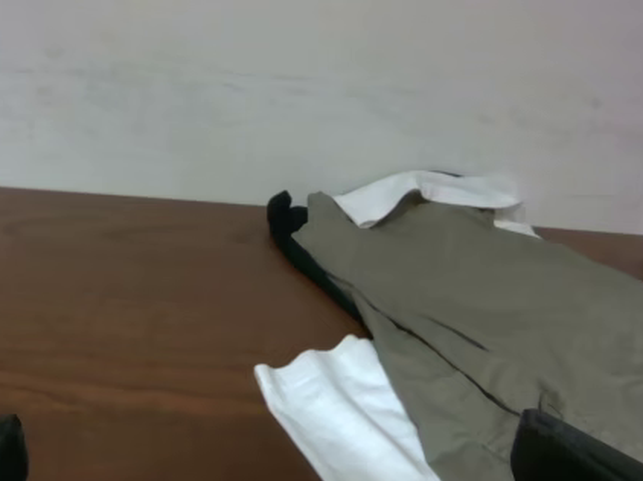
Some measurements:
(1) Which direction, left or right, aligns the end effector with the grey cloth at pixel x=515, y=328?
(a) left (b) right
Solution: (b)
(2) Project the fingertip-to-grey cloth vector onto the approach axis: how long is it?
(a) 0.274 meters (b) 0.592 meters
Solution: (a)
